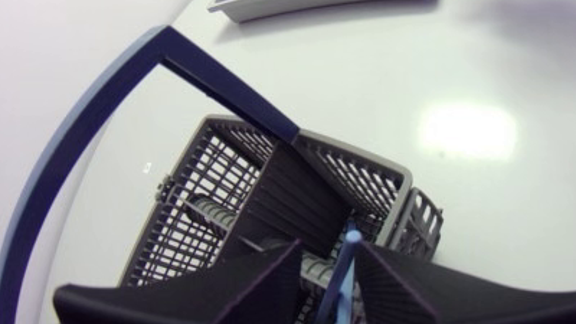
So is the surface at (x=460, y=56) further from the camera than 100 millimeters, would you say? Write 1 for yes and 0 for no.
1

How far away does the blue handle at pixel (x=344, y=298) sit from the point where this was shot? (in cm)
Approximately 11 centimeters

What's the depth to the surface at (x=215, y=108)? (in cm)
Approximately 43 centimeters

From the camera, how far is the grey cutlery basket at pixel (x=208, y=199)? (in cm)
Approximately 21 centimeters

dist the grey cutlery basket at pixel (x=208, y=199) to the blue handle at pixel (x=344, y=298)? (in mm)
Approximately 126 millimeters

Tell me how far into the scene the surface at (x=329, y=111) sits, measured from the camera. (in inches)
Approximately 13 inches

